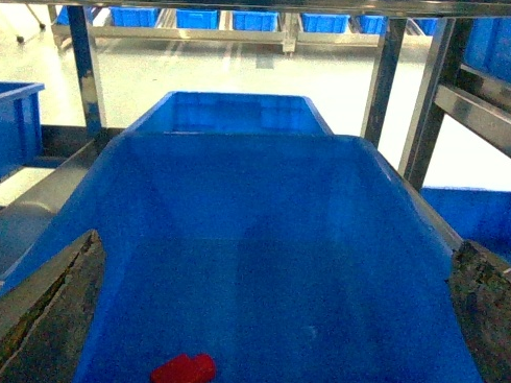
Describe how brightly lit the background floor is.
Very bright, nearly washed out.
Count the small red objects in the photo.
There is one small red object.
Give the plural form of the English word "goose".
The plural of "goose" is "geese".
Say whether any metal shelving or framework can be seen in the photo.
Yes, metal framework can be seen.
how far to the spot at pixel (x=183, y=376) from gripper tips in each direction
Left by 5.6 centimetres, down by 28.6 centimetres, forward by 15.0 centimetres
